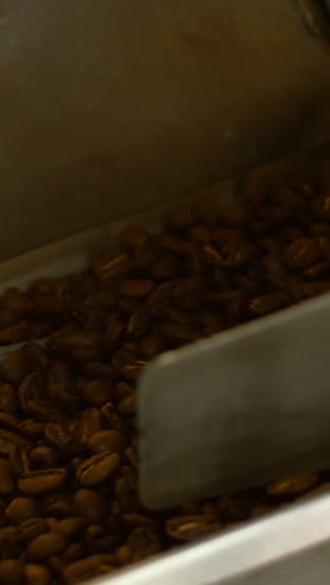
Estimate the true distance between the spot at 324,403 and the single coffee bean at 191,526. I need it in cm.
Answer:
4.5
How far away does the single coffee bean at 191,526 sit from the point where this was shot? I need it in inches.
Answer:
10.5
